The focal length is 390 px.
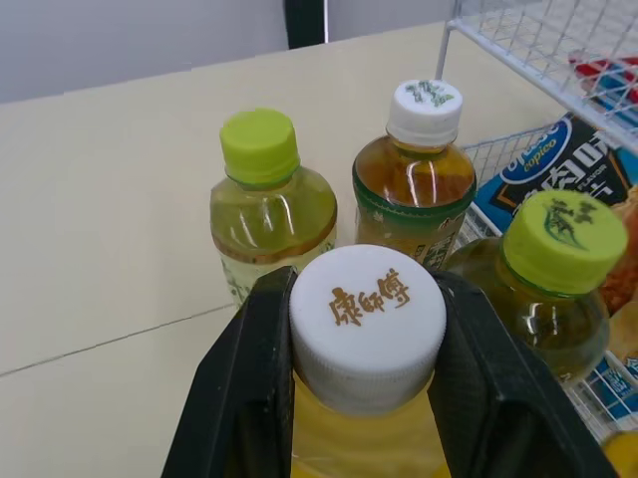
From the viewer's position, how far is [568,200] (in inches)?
4.68

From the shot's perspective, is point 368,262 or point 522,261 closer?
point 368,262

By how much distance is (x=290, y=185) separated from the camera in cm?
16.7

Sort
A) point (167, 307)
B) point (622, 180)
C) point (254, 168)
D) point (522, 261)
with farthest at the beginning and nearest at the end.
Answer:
point (167, 307), point (622, 180), point (254, 168), point (522, 261)

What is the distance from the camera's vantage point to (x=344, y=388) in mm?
72

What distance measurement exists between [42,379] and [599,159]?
36.3 cm

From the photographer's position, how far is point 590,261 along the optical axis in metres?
0.11

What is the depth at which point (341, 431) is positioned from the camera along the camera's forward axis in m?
0.09

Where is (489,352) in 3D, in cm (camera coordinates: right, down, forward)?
(2.7, 1.8, 6.3)

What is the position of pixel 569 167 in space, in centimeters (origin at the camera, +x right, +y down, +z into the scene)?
(14.6, -4.2, 22.8)

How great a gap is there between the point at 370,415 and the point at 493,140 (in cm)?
27.2

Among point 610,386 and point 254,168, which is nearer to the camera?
point 254,168

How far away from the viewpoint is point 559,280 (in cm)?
11.4

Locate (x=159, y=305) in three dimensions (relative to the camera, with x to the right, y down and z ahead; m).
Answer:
(-0.117, 0.048, 0.284)

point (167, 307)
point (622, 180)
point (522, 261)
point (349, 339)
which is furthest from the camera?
point (167, 307)

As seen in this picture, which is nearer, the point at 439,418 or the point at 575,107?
the point at 439,418

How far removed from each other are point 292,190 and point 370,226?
48 mm

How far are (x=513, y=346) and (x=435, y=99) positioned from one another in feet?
0.41

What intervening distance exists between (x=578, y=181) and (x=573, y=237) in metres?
0.14

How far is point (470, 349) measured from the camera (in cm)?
6.4

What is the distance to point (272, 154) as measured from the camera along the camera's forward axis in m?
0.15

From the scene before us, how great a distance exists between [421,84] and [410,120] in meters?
0.02

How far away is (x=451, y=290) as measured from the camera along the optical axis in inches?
3.15
